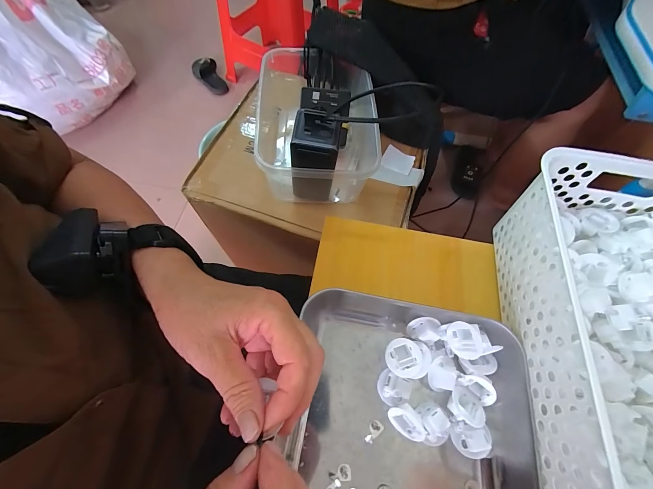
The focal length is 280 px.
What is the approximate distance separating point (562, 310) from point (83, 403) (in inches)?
12.68

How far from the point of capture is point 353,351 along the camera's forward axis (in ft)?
0.919

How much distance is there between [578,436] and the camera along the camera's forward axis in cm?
18.0

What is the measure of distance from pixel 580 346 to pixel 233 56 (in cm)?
144.8

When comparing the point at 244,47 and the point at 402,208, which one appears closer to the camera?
the point at 402,208

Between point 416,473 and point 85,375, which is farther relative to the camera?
point 416,473

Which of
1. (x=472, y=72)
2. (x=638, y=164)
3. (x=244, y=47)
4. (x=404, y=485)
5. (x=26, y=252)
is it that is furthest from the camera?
(x=244, y=47)

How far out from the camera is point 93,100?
105.8 cm

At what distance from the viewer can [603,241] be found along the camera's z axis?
28.1 cm

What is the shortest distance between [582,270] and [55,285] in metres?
0.405

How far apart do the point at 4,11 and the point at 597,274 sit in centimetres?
156.5

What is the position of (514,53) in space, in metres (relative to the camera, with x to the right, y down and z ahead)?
(0.314, -0.321, 0.469)

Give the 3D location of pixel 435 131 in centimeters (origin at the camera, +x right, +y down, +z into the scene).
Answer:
(18.0, -18.8, 46.3)

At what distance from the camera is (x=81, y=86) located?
1010mm

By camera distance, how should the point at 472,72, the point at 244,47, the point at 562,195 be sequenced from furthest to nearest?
the point at 244,47 → the point at 472,72 → the point at 562,195

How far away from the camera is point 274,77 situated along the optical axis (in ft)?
1.809

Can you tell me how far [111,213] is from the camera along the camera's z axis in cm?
22.5

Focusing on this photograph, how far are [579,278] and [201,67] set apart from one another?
1.561m

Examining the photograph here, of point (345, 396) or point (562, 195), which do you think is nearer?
point (345, 396)

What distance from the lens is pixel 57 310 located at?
0.534 feet

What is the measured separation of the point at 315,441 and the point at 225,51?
1.514 metres

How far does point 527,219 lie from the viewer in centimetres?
27.3

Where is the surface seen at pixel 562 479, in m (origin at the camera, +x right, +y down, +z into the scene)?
(0.159, 0.159, 0.189)
